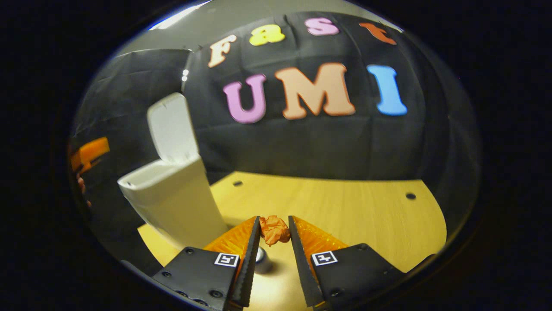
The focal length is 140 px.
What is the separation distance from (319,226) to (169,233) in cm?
45.7

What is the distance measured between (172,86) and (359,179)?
1.69 m

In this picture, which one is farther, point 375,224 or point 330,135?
point 330,135

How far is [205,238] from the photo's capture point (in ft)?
1.14

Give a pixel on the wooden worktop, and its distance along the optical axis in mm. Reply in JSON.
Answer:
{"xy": [345, 211], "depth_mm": 481}

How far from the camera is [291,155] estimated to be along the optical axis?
0.88 metres

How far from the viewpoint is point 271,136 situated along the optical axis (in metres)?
0.88

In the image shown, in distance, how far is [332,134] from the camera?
733mm

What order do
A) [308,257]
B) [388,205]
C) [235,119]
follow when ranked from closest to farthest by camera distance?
[308,257]
[388,205]
[235,119]

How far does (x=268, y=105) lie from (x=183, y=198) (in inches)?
30.33

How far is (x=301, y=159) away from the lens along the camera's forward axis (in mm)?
867

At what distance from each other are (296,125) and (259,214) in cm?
58.7

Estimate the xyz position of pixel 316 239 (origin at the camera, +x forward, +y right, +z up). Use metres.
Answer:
(0.095, 0.035, -0.063)

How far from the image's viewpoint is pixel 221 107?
0.93 meters

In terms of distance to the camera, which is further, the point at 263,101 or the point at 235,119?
the point at 235,119

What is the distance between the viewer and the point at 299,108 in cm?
74.9

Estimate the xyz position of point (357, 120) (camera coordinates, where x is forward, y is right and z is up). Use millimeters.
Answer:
(646, 475, 304)

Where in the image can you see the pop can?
(261, 254)

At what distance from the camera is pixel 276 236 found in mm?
117

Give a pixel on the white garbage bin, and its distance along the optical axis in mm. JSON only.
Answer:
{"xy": [177, 203], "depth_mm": 265}
